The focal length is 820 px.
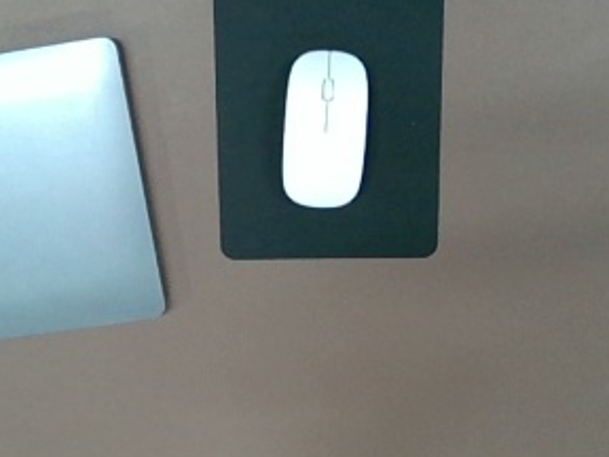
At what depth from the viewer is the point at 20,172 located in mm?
600

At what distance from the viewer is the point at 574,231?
0.628 metres

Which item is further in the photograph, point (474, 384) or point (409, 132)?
point (474, 384)

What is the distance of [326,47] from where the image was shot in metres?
0.594

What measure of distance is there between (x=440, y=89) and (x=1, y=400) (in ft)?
1.384

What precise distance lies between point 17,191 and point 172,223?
0.117 metres

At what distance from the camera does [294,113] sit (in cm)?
58.1

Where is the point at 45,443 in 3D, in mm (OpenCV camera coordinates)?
(-211, 175, 658)

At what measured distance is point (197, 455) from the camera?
0.663 metres

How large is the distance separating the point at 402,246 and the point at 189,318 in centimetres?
17.4

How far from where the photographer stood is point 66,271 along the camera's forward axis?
2.027 feet

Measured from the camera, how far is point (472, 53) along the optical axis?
1.962 feet

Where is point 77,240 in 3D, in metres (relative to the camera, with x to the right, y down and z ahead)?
(-0.172, 0.009, 0.612)

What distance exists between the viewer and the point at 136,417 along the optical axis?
25.79 inches

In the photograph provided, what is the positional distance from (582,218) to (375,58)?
19.9 cm

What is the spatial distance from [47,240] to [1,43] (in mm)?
148

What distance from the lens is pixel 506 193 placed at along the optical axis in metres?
0.621

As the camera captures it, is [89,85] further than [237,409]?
No

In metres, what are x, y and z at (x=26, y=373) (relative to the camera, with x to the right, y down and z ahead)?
(-0.222, 0.116, 0.645)

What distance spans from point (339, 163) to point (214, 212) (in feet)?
0.338
